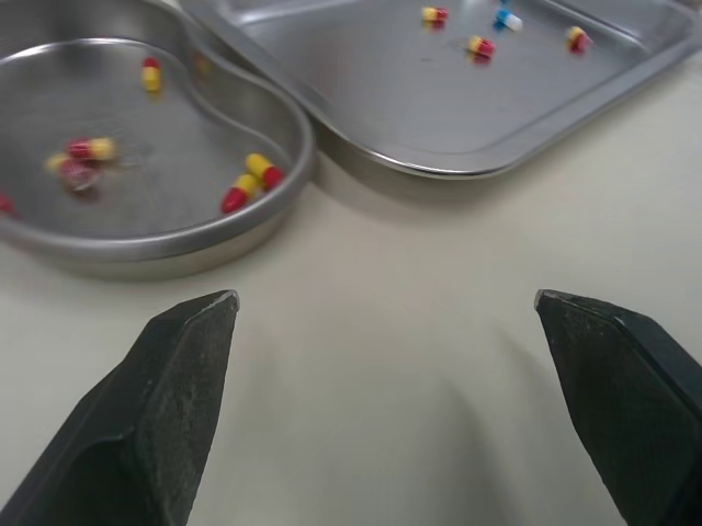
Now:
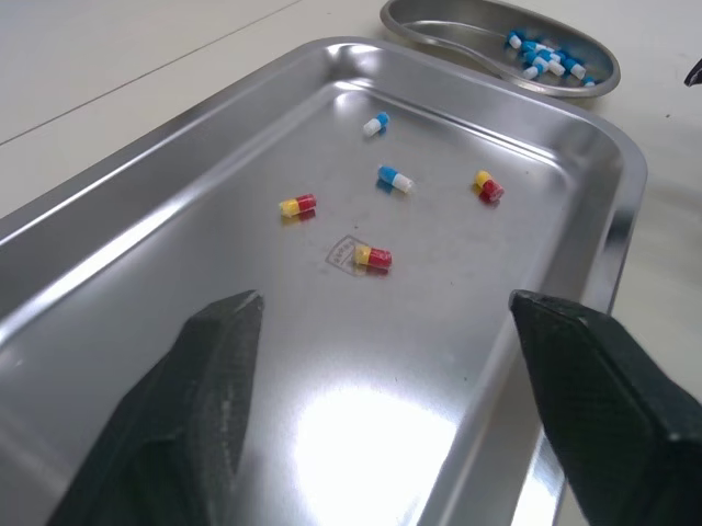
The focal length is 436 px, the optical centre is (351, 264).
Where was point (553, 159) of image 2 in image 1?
[637, 37]
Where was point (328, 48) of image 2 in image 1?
out of view
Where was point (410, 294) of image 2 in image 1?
[503, 70]
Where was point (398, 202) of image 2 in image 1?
[506, 33]
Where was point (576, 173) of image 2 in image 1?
[652, 46]
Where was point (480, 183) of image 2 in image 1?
[573, 37]
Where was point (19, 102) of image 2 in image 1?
out of view
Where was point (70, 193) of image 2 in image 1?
out of view
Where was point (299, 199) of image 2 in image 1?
[439, 9]
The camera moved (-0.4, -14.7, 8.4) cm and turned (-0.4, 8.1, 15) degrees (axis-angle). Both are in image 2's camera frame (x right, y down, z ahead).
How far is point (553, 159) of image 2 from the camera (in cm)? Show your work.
Match in image 1: (637, 37)
Lens distortion: small
With the camera's turn undone = (637, 37) rotated by (0.4, -8.1, -15) degrees = (495, -6)
Parallax in y = -6 - 159 = -165 px
Pixels from centre = -6 - 264 = -270 px
Depth = (focal length * move down - pixels from centre * move ahead) / parallax = (436 * (-14.7) - (-270) * 8.4) / (-165) = (-6409.2 - (-2268)) / (-165) = -4141.2 / (-165) = 25.1 cm
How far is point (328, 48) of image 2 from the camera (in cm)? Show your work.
Match in image 1: out of view, so can't triangulate
Depth by eye ≈ 27.7 cm
